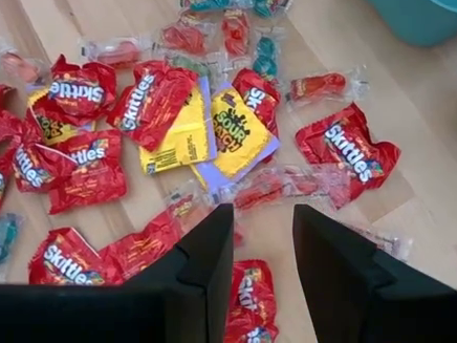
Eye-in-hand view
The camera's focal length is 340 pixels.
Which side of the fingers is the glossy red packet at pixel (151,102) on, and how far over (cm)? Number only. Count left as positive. 8.7
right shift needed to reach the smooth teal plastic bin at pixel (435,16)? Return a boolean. true
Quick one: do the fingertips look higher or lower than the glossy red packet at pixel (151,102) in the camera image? lower
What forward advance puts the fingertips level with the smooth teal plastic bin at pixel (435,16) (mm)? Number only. 184
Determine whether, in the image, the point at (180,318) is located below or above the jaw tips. below
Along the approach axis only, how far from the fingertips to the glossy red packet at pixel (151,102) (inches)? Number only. 8.8
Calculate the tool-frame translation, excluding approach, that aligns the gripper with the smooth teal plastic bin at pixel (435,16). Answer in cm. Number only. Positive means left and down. (-14.6, -6.6)
